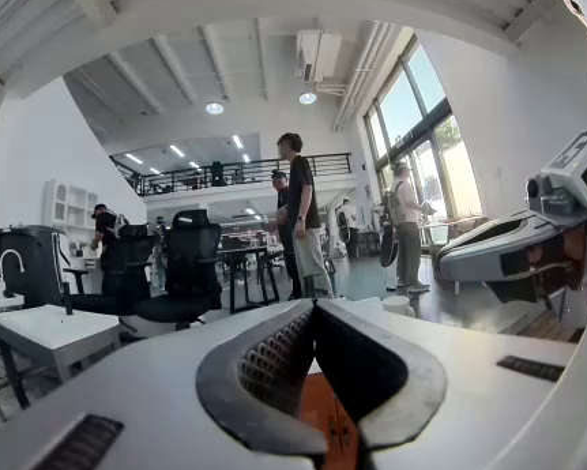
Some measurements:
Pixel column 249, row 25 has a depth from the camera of 3.5 m.
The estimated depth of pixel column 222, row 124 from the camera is 6.3 m.
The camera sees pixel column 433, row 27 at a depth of 1.0 m.
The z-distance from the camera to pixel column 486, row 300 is 1.5 m.
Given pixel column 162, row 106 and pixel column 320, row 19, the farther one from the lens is pixel column 162, row 106.
